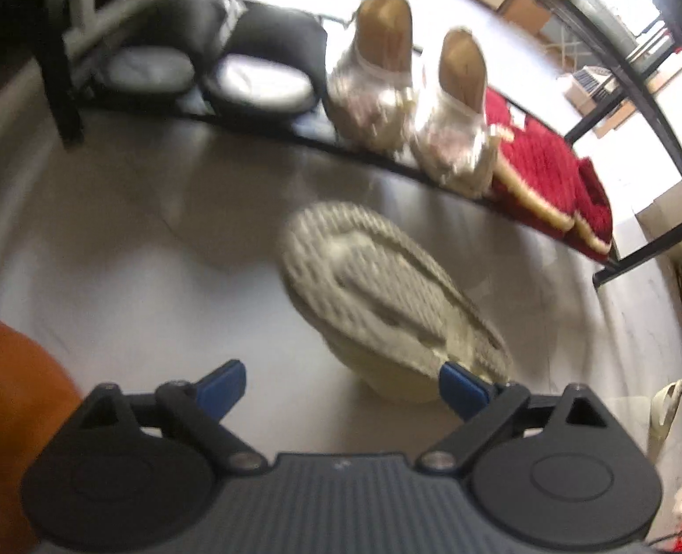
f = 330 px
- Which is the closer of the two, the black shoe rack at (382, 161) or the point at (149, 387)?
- The point at (149, 387) is nearer the lens.
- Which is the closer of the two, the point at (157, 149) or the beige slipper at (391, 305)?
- The beige slipper at (391, 305) is nearer the lens.
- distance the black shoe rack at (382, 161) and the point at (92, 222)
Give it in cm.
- I'd say 28.2 cm.
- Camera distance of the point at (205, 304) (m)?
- Roughly 0.243 m.
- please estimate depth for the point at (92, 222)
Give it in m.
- About 0.230 m.
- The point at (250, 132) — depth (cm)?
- 32.3 cm.
